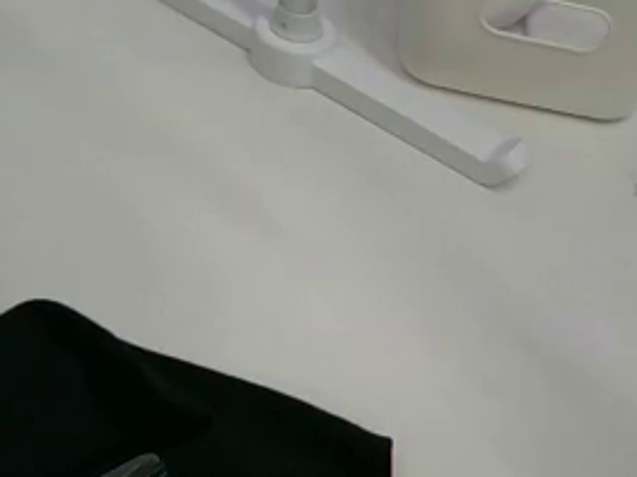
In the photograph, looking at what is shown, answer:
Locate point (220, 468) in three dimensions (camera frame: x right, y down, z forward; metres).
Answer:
(-0.041, 0.097, 0.399)

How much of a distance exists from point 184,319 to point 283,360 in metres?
0.057

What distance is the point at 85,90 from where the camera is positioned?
0.638 m

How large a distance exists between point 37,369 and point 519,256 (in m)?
0.298

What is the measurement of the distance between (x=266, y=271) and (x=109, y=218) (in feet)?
0.306

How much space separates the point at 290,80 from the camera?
66.8 cm

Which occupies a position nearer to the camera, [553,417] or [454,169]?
[553,417]

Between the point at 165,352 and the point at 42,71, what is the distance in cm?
24.6

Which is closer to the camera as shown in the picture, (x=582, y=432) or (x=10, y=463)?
(x=10, y=463)

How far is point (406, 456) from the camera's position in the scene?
1.506ft

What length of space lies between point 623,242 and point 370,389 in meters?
0.217

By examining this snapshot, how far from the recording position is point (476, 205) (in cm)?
60.3

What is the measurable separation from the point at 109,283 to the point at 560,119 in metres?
0.348

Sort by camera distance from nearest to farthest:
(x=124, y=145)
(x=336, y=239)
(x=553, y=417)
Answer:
(x=553, y=417), (x=336, y=239), (x=124, y=145)

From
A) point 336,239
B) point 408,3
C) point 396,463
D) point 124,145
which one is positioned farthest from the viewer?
point 408,3

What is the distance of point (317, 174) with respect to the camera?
0.607 meters

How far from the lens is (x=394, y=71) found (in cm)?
69.5

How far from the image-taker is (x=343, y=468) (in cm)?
43.1

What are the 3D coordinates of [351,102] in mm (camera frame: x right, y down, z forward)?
(24, -90, 655)

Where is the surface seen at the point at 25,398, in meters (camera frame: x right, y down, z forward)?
(-0.115, 0.065, 0.389)

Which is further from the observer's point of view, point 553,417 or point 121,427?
point 553,417

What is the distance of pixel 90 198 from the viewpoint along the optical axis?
1.860 ft

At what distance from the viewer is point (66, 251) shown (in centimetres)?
53.5
